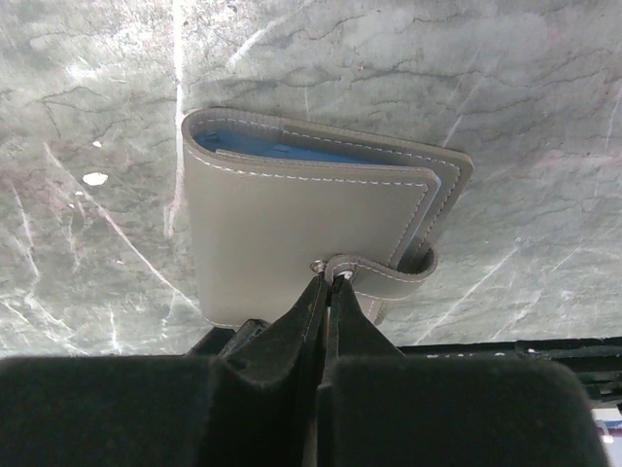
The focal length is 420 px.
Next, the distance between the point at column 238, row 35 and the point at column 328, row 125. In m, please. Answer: I get 0.033 meters.
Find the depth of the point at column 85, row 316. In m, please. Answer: Close to 0.214 meters.
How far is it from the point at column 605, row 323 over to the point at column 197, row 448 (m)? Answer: That's roughly 0.237 meters.
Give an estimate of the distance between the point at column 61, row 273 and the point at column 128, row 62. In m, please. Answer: Roughly 0.113 meters.
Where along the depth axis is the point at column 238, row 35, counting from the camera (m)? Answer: The point at column 238, row 35 sits about 0.101 meters away.
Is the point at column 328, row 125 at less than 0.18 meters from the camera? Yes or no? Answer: Yes.
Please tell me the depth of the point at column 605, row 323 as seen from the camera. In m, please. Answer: Maybe 0.203 meters.
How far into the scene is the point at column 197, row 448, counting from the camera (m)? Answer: Roughly 0.031 meters.
